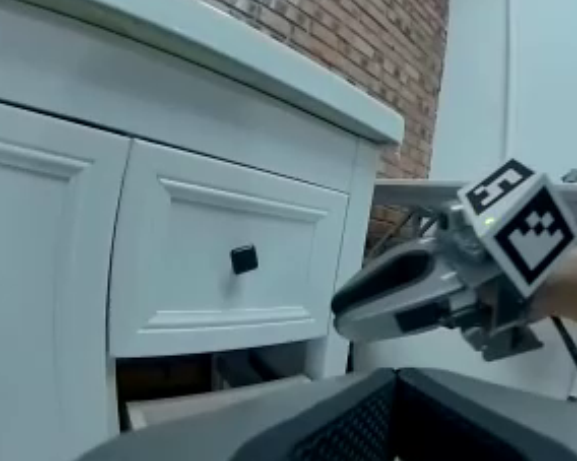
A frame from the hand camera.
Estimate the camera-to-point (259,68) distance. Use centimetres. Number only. 31.8
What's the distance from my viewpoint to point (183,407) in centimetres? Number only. 39.0
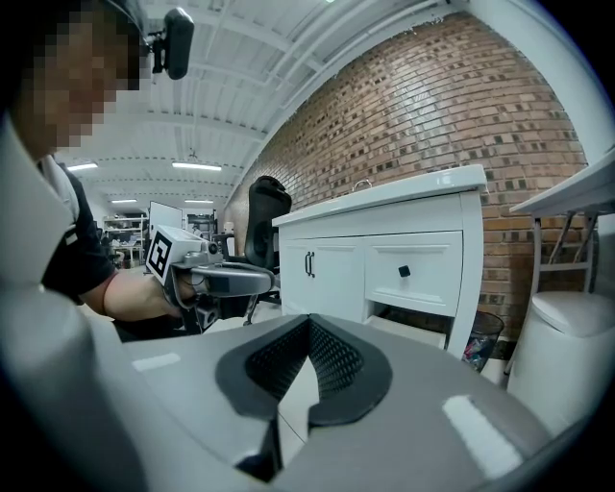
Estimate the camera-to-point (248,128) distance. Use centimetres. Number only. 225.4
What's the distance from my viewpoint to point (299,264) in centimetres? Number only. 80.4
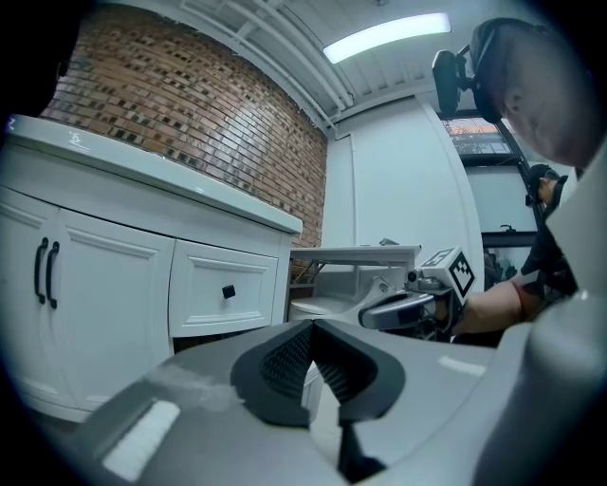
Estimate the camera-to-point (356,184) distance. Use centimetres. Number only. 125.1
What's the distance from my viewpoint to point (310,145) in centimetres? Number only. 133.3
